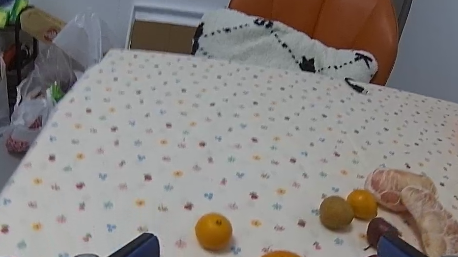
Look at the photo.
Question: What width must the gripper clear to close on the smaller orange? (Unit: centimeters)
Answer: 2.5

Question: Estimate depth: the orange chair. (Unit: centimeters)
Answer: 97.3

Question: Which one is more distant from the lens: the smaller orange or the bench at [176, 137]?
Answer: bench

